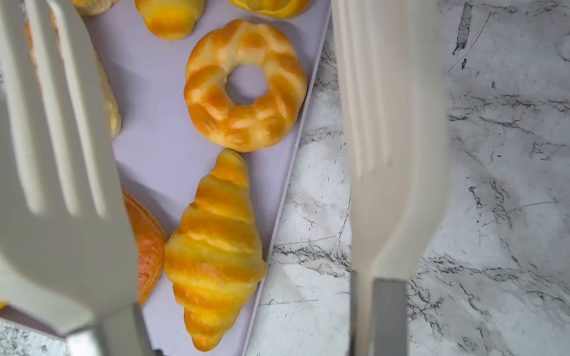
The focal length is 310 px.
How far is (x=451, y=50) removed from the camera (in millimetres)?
294

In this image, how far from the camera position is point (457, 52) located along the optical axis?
0.965ft

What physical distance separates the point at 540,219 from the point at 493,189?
45 millimetres

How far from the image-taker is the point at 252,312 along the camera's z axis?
26.5cm

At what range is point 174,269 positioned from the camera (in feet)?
0.757

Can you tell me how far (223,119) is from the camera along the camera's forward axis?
257 mm

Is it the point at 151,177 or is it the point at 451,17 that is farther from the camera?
the point at 451,17

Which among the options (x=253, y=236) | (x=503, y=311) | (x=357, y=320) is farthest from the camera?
(x=503, y=311)

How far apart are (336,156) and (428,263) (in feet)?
0.385

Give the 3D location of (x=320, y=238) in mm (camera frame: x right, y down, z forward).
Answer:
(30, 50, 275)

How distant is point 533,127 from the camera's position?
288mm

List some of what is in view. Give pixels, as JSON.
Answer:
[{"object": "ring doughnut", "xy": [244, 85]}]

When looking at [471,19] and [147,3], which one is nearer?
[147,3]

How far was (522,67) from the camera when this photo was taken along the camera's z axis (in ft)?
0.963

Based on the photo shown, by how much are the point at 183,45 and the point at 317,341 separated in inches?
10.88

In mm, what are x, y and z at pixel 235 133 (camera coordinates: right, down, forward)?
(-42, -34, 256)

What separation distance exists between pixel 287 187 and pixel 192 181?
86 millimetres

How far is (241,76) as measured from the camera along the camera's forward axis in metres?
0.286
